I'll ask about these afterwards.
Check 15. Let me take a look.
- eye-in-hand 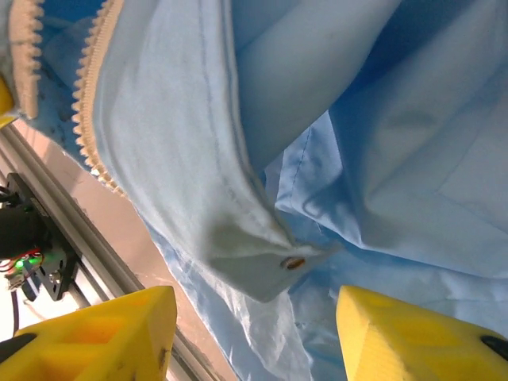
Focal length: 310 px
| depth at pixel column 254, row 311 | 0.19 m |
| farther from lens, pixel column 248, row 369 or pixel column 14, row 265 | pixel column 14, row 265 |
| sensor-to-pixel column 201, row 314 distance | 0.22 m |
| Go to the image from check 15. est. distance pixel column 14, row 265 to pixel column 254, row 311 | 0.35 m |
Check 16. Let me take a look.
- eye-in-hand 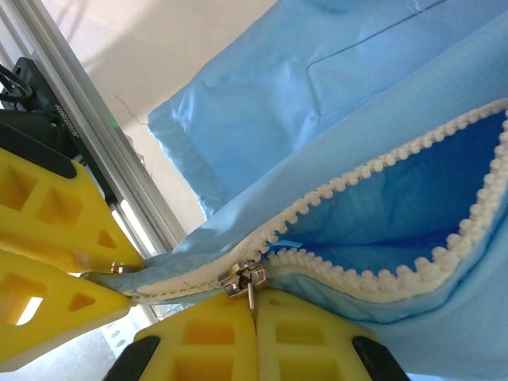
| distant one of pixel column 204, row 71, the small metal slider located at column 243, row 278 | pixel column 204, row 71 |
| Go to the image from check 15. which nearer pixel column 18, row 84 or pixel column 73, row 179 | pixel column 18, row 84 |
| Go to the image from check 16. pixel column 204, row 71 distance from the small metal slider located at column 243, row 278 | 0.19 m |
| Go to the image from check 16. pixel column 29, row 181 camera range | 0.09 m |
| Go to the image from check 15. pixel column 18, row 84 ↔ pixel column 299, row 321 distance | 0.15 m |
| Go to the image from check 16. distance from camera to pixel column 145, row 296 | 0.09 m |
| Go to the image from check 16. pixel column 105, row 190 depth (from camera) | 0.31 m |
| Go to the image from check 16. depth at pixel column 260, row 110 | 0.21 m |
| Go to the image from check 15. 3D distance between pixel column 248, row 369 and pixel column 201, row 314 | 0.05 m |
